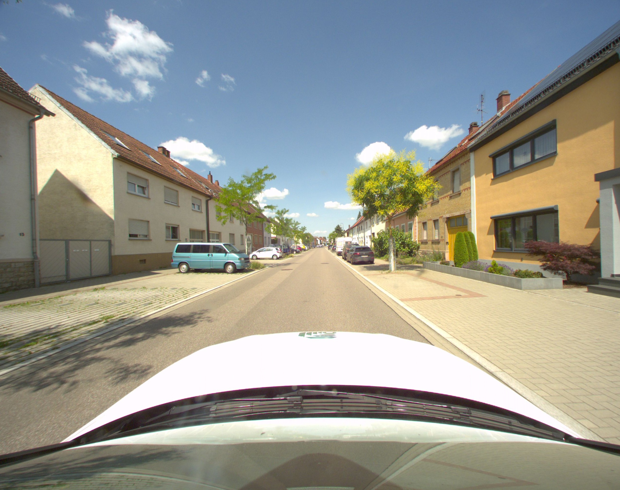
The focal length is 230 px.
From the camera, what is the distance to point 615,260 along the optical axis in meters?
6.02

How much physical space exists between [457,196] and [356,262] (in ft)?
25.8

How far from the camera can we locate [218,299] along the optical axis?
690cm

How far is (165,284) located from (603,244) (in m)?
14.4

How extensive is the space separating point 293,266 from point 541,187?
14.5 meters

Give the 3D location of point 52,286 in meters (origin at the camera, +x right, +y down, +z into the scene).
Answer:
(-10.32, 1.66, 9.14)

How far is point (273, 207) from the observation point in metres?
17.8

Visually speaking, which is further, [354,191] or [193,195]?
[193,195]

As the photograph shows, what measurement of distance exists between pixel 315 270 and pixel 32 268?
12946 millimetres

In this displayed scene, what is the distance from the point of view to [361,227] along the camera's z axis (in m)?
56.7

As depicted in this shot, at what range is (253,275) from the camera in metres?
13.0

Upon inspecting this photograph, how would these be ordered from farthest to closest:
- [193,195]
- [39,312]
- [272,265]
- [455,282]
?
1. [193,195]
2. [272,265]
3. [455,282]
4. [39,312]

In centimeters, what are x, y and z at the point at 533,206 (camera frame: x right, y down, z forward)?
(884, -148, 938)

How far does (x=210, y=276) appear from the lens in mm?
12254

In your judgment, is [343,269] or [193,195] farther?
[193,195]

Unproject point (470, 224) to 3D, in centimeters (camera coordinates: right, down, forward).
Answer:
(904, -108, 1345)

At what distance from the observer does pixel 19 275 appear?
9089 millimetres

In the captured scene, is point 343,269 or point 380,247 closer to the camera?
point 343,269

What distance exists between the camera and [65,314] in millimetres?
5395

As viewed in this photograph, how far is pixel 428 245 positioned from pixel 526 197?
9690 millimetres

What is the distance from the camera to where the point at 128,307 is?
19.3 feet

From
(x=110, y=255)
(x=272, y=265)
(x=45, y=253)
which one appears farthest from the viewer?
(x=272, y=265)

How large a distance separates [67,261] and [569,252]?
19.7m
